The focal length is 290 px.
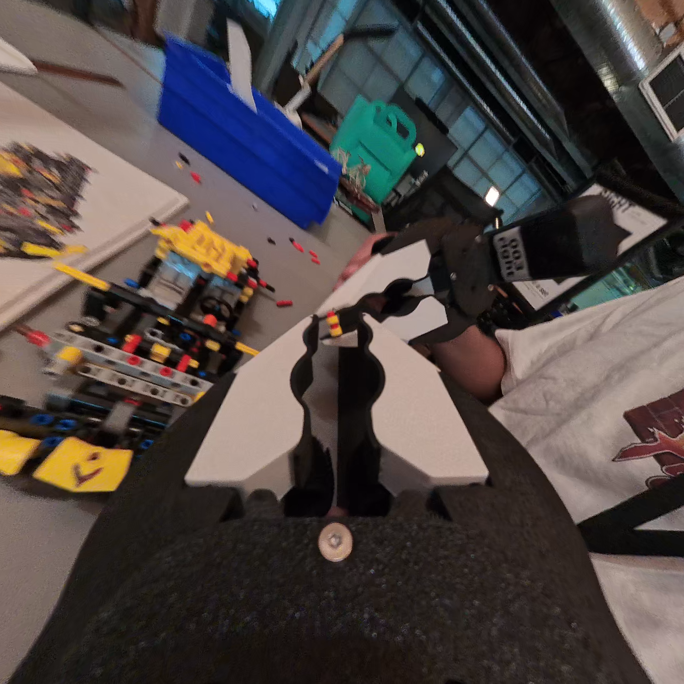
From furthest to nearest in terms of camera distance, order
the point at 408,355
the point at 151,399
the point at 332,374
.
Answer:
the point at 332,374 → the point at 151,399 → the point at 408,355

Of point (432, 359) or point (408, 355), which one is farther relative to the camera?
point (432, 359)

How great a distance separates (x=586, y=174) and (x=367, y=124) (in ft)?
18.124

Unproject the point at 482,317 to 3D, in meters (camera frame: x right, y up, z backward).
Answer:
(0.403, 0.070, -0.821)

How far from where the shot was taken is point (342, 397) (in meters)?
0.275

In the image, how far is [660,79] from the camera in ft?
8.243

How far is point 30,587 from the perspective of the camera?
106 millimetres

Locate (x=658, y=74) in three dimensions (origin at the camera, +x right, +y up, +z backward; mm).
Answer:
(2749, 2328, -2495)

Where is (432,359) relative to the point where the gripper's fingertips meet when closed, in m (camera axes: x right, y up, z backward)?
(0.146, -0.042, -0.311)

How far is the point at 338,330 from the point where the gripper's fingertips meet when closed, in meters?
0.028

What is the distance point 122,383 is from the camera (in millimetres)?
155

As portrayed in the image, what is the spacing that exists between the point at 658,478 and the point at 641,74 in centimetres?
418.6

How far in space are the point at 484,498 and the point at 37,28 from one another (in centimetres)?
71.5

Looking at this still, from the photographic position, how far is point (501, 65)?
169.06 inches

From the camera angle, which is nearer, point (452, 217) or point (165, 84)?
point (165, 84)

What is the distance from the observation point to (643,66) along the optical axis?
2.529 m

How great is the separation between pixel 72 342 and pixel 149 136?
0.390m

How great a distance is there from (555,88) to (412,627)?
617.9 centimetres

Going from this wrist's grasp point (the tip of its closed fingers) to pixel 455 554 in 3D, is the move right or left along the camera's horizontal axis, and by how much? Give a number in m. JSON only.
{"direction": "right", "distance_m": 0.019}

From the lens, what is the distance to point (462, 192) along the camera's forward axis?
4.256ft

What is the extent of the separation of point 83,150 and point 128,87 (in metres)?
0.281

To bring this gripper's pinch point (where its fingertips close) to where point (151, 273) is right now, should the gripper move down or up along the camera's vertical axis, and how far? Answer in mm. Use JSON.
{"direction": "up", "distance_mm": 34}

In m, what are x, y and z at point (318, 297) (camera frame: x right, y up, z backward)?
(-0.032, 0.061, -0.394)

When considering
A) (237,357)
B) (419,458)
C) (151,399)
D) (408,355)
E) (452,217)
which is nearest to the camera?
(419,458)

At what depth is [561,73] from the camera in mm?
3857

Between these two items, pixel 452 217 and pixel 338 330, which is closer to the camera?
pixel 338 330

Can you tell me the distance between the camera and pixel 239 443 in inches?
2.80
